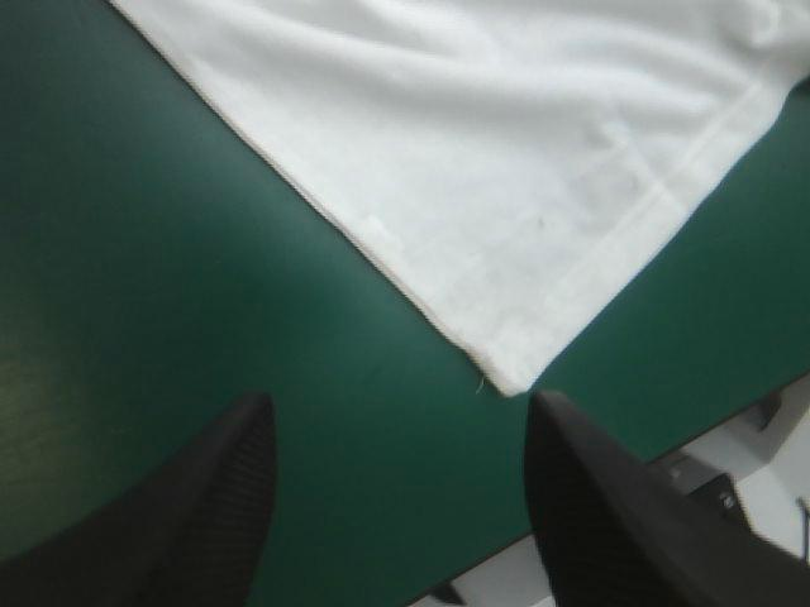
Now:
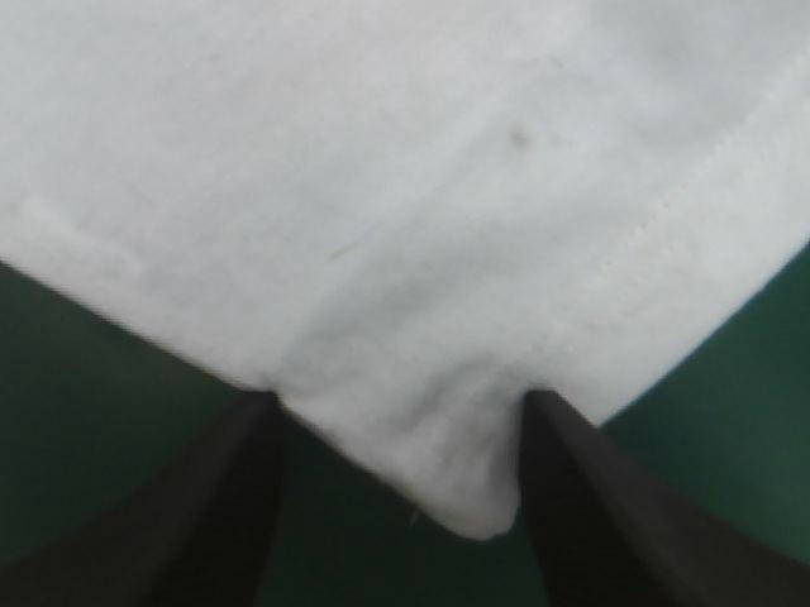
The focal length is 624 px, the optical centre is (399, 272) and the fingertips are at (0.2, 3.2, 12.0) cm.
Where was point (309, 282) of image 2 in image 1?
[460, 264]
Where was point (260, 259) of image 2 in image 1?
[444, 251]
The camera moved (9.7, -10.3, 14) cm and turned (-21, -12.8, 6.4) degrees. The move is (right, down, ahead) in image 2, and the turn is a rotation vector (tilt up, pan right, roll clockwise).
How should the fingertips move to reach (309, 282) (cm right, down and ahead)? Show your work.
Same point in image 1: (460, 264)
Lens distortion: small
With the camera's turn undone = (460, 264) rotated by (21, 12.8, -6.4) degrees = (603, -1)
Parallax in x = 603 − 309 = 294 px
Pixels from centre = 603 − 399 = 204 px
Depth = (focal length × move right − pixels from centre × move ahead) / parallax = (624 × 9.7 − 204 × 14) / 294 = (6052.8 − 2856) / 294 = 3196.8 / 294 = 10.9 cm
Right of the camera = (x − centre x) × depth / focal length = (309 − 399) × 10.9 / 624 = -1.6 cm
Down from the camera = (y − centre y) × depth / focal length = (282 − 272) × 10.9 / 624 = 0.2 cm
Offset = (right, down, depth) − fingertips = (-1.6, 0.2, 10.9) − (0.2, 3.2, 12.0) = (-1.8, -3.0, -1.1) cm
Between the fingers? no
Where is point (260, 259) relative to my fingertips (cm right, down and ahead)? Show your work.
Same point in image 1: (444, 251)
Lens distortion: small
With the camera's turn undone = (444, 251) rotated by (21, 12.8, -6.4) degrees = (584, -14)
Parallax in x = 584 − 260 = 324 px
Pixels from centre = 584 − 399 = 185 px
Depth = (focal length × move right − pixels from centre × move ahead) / parallax = (624 × 9.7 − 185 × 14) / 324 = (6052.8 − 2590) / 324 = 3462.8 / 324 = 10.7 cm
Right of the camera = (x − centre x) × depth / focal length = (260 − 399) × 10.7 / 624 = -2.4 cm
Down from the camera = (y − centre y) × depth / focal length = (259 − 272) × 10.7 / 624 = -0.2 cm
Offset = (right, down, depth) − fingertips = (-2.4, -0.2, 10.7) − (0.2, 3.2, 12.0) = (-2.6, -3.4, -1.3) cm
Between the fingers? no
